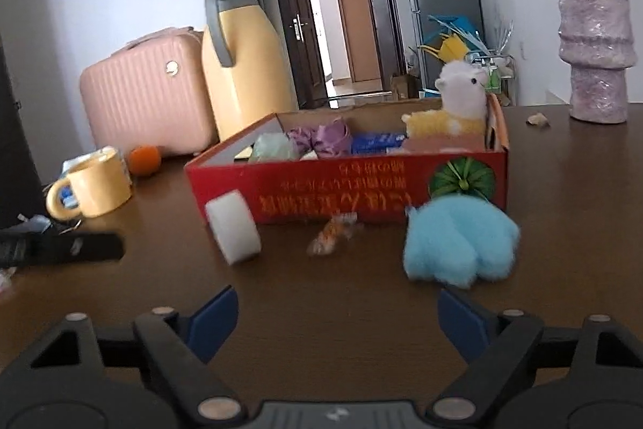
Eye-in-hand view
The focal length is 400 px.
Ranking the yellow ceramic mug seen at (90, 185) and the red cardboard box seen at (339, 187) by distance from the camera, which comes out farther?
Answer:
the yellow ceramic mug
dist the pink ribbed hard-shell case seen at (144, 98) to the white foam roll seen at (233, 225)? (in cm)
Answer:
50.3 centimetres
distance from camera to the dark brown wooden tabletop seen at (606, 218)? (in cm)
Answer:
30.8 centimetres
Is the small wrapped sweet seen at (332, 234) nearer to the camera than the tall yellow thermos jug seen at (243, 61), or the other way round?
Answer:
the small wrapped sweet
